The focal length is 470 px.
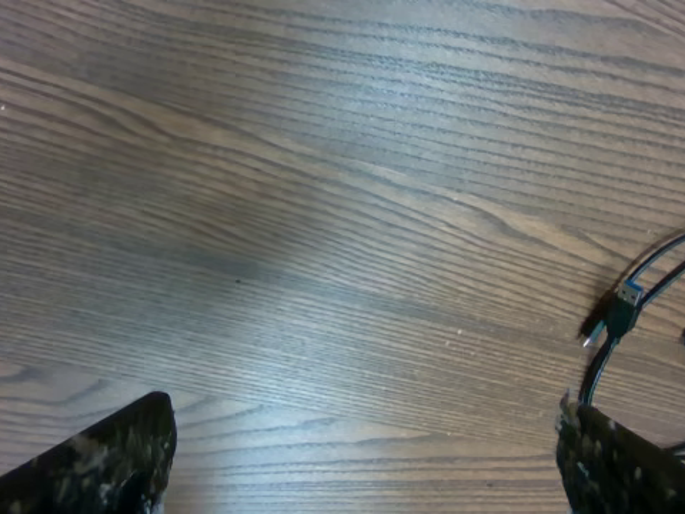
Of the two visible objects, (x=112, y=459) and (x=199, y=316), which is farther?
(x=199, y=316)

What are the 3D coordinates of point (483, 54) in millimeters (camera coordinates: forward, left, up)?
(243, -76, 108)

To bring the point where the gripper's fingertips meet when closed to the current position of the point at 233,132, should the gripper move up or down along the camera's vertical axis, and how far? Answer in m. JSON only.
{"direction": "up", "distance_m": 0.099}

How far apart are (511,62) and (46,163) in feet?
0.811

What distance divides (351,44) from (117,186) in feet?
0.463

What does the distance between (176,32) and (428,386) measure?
25.1cm

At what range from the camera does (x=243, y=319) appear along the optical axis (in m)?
0.278

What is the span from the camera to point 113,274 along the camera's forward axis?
0.262 m

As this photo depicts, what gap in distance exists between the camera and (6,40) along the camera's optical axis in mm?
222

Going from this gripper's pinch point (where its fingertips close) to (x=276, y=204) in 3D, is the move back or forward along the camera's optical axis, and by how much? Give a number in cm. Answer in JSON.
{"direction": "forward", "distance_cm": 16.4}

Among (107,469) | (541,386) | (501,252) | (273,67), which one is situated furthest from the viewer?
(541,386)

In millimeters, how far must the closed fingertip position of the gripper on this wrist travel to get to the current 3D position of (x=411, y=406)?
230

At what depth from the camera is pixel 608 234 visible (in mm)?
284

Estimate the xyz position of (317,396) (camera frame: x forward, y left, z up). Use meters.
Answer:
(0.301, 0.016, -0.090)

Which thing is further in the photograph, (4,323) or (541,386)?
(541,386)

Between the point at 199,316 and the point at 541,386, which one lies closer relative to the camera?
the point at 199,316

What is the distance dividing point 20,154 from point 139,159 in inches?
2.17

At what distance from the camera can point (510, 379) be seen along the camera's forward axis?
31.2 centimetres

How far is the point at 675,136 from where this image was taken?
0.268 metres

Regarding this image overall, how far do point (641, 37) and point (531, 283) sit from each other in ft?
0.504

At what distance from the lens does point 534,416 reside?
12.80 inches

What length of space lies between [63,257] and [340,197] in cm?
15.2

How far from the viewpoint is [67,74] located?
0.229 m

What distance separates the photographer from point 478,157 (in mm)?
261

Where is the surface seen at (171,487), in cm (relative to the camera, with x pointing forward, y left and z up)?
(31.2, 11.2, -15.2)

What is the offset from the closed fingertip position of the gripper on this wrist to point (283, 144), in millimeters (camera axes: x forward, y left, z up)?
(153, 37, 93)

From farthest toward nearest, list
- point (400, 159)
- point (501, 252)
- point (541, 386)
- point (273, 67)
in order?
point (541, 386)
point (501, 252)
point (400, 159)
point (273, 67)
